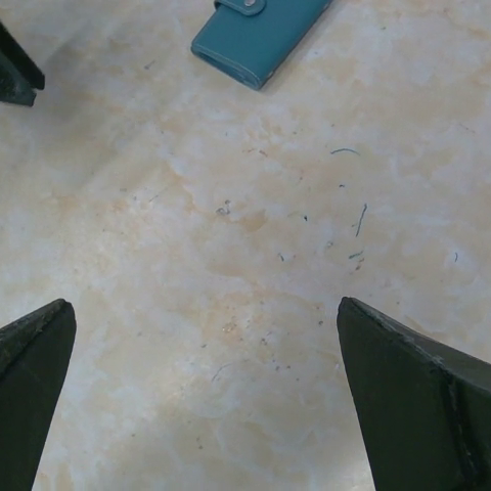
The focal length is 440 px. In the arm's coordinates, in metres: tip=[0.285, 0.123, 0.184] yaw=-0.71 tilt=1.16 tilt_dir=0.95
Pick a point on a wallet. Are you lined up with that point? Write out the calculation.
Wallet: pixel (254, 30)
Spot straight below the gripper: (261, 345)
Error right in the picture: about 0.004 m
Error up in the picture: about 0.244 m
Picture right, in the arm's axes = (cos(yaw), sin(yaw)) = (cos(-0.71), sin(-0.71)) = (0.758, -0.652)
Picture up, in the arm's axes = (-sin(yaw), cos(yaw)) = (0.652, 0.758)
Move = error right * picture right + error up * picture up = 0.004 * (0.758, -0.652) + 0.244 * (0.652, 0.758) = (0.162, 0.182) m
New position = tip + move = (0.285, 0.123) + (0.162, 0.182) = (0.447, 0.305) m
Length of the move = sqrt(0.162^2 + 0.182^2) = 0.244 m
Lined up (within 0.02 m)? 0.244 >= 0.02, so no
